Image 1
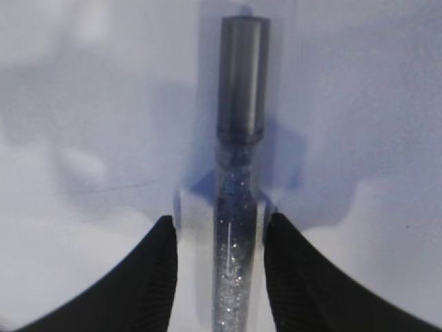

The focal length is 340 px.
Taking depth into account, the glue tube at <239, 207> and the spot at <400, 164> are 53 millimeters apart.
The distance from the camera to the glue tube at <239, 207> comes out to 109 millimeters.
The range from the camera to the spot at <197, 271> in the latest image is 139 millimeters.
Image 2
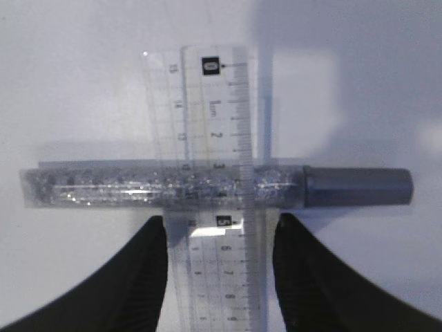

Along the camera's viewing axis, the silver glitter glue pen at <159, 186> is 118 millimeters out.
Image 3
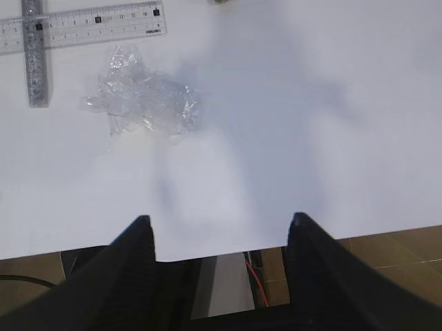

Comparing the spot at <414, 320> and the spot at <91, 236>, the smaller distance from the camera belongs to the spot at <414, 320>.
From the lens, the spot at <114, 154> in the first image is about 117 millimeters away.
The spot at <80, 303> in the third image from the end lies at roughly 68 millimeters from the camera.
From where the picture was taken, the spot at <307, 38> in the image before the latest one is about 112 millimeters away.
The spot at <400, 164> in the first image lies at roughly 108 millimeters from the camera.
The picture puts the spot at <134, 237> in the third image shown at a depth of 97 millimeters.
